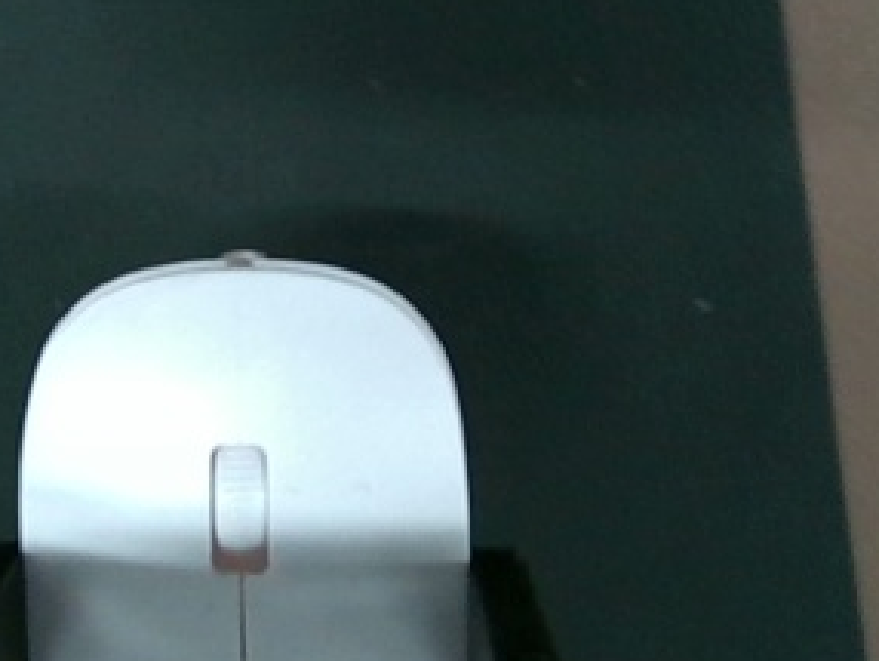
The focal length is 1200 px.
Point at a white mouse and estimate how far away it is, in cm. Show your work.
Location: (244, 453)
Edge pixels: (30, 591), (466, 585)
Size in pixels = sqrt((466 - 30)^2 + (591 - 585)^2) = 436 px
Physical size: about 5.4 cm
Distance = focal length * physical size / size in pixels = 1200 * 5.4 / 436 = 14.9 cm
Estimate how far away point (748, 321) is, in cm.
20.3
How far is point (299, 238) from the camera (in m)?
0.199
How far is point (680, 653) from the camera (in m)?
0.220
